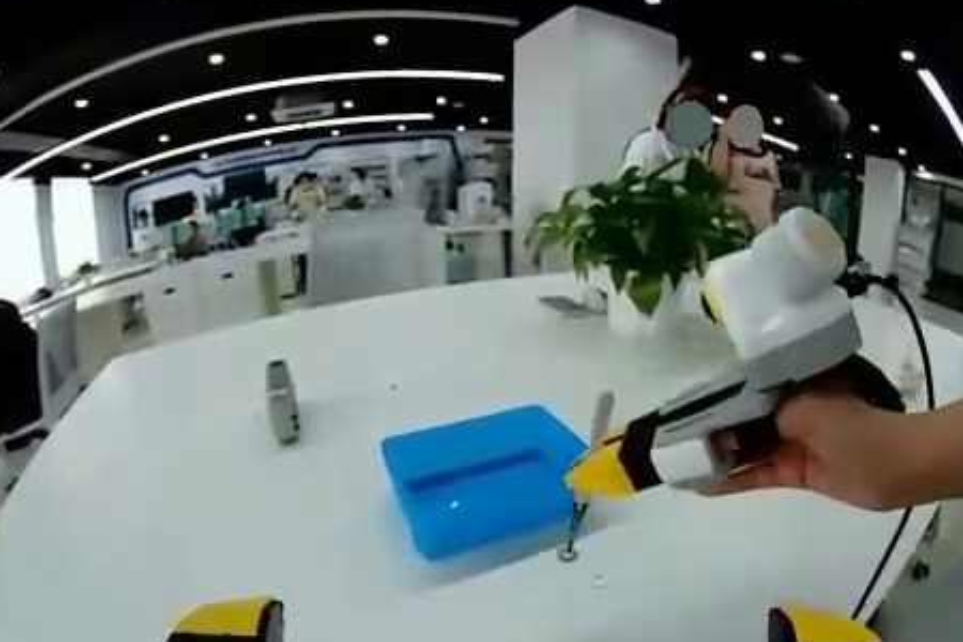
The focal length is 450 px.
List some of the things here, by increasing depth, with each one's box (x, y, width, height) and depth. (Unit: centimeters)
blue plastic tray: [381, 404, 203, 157], 42.9 cm
green potted plant: [529, 158, 226, 161], 64.9 cm
white chair: [308, 208, 137, 98], 168.2 cm
white pillar: [511, 6, 170, 266], 278.4 cm
white pillar: [856, 156, 49, 120], 435.9 cm

